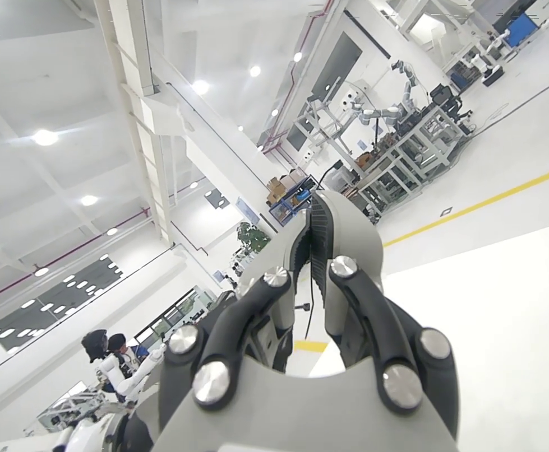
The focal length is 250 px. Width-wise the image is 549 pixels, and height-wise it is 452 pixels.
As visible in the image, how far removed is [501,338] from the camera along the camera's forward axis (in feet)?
0.998

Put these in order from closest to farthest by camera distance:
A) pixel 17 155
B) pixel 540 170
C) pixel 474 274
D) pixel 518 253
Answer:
1. pixel 518 253
2. pixel 474 274
3. pixel 540 170
4. pixel 17 155

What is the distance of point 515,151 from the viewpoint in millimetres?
2178

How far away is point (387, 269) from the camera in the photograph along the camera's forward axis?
2.466 metres

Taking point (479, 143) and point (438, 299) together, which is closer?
point (438, 299)

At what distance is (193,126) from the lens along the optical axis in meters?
6.543

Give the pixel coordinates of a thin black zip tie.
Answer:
(312,294)

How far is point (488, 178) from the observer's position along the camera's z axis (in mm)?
2198

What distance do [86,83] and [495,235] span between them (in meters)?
9.009

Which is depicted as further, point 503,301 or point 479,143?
point 479,143

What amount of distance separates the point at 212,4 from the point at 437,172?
726.1cm

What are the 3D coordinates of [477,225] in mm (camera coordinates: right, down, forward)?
(1631, -2, 1789)

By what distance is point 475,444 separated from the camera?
253 millimetres

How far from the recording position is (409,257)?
7.451 ft

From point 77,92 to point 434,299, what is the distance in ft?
29.769

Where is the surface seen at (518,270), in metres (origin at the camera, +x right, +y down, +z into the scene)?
(0.389, 0.071, 0.351)

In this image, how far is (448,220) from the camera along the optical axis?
2.213 meters

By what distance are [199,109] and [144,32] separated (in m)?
1.844
